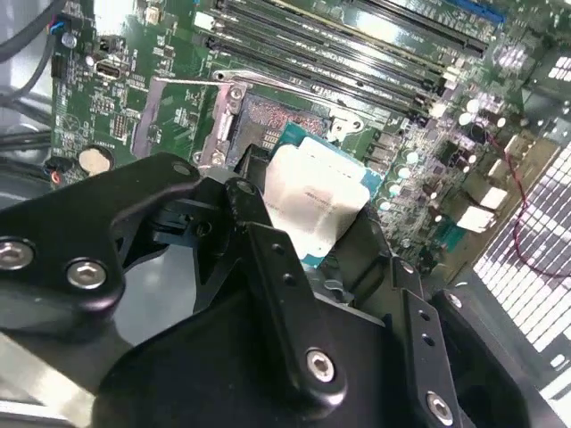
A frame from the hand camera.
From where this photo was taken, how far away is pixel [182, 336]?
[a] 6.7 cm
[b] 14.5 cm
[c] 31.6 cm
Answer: a
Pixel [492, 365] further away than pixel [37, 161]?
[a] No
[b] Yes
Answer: a
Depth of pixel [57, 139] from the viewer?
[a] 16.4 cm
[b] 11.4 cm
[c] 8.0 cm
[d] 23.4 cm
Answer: d
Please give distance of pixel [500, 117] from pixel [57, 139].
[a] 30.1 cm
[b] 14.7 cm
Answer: a
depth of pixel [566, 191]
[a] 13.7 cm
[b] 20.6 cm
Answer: b
